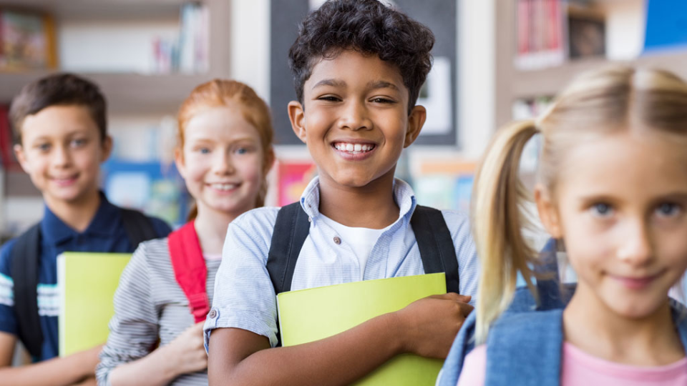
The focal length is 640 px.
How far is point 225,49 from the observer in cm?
303

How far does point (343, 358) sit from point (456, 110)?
2.54 metres

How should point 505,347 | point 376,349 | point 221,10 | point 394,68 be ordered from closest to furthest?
point 505,347
point 376,349
point 394,68
point 221,10

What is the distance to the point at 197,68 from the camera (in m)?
3.05

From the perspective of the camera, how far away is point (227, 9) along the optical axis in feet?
9.92

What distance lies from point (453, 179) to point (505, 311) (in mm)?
2433

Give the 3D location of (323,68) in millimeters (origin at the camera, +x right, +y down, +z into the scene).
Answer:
(-29, -186, 960)

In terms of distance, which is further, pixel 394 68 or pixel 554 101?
pixel 394 68

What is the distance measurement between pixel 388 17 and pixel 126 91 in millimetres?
2278

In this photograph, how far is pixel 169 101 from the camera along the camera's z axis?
3096 mm

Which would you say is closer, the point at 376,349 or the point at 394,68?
the point at 376,349

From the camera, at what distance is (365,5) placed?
101 cm

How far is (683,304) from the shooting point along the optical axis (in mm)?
723

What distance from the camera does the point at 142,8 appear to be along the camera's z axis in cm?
306

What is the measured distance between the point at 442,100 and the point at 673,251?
8.67ft

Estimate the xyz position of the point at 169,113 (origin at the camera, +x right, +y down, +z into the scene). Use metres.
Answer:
(-0.87, -0.40, 3.23)

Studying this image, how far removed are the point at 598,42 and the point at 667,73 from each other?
8.36 feet

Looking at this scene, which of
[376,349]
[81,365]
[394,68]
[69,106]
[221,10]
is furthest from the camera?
[221,10]

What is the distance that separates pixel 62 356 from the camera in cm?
124

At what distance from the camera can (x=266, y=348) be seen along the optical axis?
0.86m

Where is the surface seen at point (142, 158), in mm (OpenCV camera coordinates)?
(-991, -171, 3170)

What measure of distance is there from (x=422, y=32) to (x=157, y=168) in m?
2.21

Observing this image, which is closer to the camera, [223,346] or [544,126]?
[544,126]
